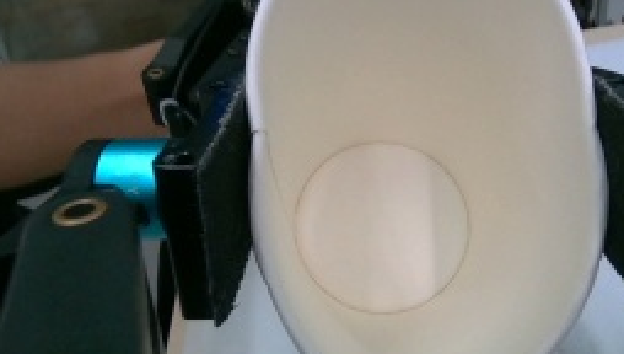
**how about the surface at (396, 195), is it farther than 30 cm from the camera**
nope

**how about the surface at (57, 148), is it farther than 22 cm from the camera**
yep

**how about the surface at (342, 271), is it farther than 7.3 cm from the camera**
yep

**how about the surface at (389, 256), is it farther than 5.9 cm from the camera**
yep

**how about the surface at (509, 30), is it farther than 20 cm from the camera**
nope

